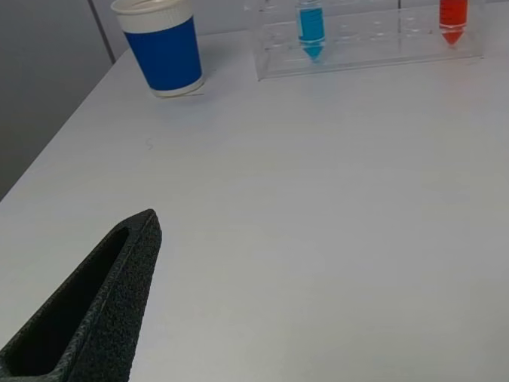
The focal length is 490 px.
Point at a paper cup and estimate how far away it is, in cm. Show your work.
Position in the image: (155, 15)
Edges: (130, 47), (195, 37)
Apparent size = √((195 − 130)² + (47 − 37)²) = 66 px
True size ≈ 6.4 cm
Depth = focal length × true size ÷ apparent size = 490 × 6.4 ÷ 66 = 47.5 cm
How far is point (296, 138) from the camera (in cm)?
41.6
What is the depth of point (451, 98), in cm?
43.9
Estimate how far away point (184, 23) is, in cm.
47.4
